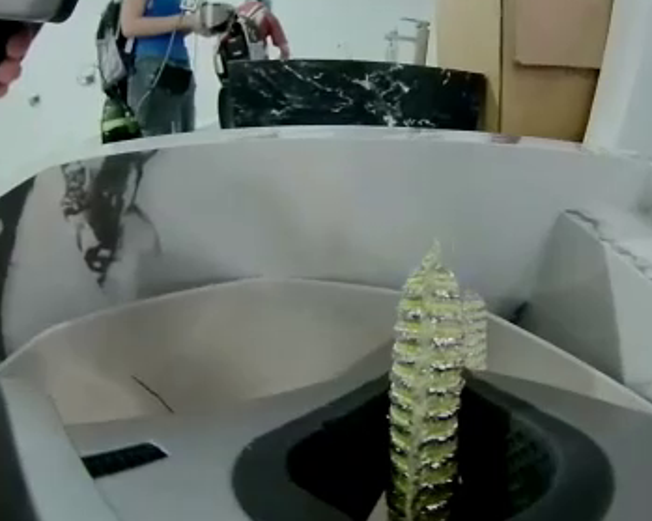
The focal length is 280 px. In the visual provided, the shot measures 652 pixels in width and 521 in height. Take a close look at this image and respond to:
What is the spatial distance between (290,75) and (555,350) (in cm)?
58.8

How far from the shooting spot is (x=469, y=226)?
0.150m

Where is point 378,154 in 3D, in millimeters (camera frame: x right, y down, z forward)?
(23, -51, 129)

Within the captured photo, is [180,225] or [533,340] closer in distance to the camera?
[533,340]

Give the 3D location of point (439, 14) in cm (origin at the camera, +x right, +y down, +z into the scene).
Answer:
(28.4, -74.4, 61.8)

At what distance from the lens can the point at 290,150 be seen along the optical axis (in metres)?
0.132

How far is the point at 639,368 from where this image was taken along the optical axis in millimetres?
80

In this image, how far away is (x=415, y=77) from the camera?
470mm

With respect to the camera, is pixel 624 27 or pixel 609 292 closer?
pixel 609 292

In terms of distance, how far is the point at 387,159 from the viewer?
0.428 ft

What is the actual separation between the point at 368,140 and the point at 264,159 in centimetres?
5.1

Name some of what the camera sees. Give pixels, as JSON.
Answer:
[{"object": "pan wall", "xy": [178, 346]}, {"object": "scrubber", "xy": [426, 404]}]

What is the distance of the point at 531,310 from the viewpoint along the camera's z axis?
0.183 meters

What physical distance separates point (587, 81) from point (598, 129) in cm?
10.9

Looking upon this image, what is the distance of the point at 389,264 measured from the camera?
0.550 ft

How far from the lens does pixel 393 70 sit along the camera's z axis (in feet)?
1.534

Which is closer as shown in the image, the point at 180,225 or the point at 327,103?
the point at 180,225

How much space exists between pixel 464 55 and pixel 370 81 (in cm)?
27.1
